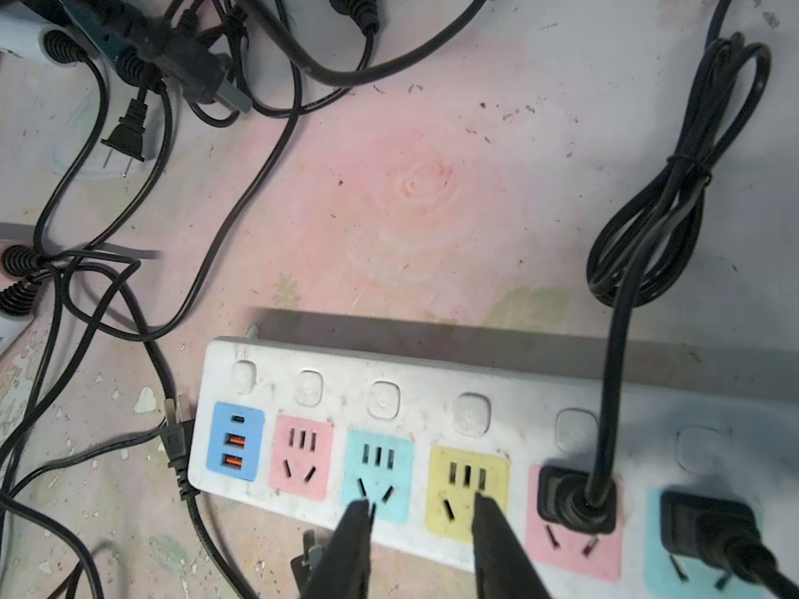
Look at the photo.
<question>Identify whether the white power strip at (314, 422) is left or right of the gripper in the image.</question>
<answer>left</answer>
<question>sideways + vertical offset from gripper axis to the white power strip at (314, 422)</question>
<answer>left by 1.9 inches / down by 2.1 inches</answer>
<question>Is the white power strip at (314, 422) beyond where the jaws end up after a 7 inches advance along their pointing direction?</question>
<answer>no</answer>
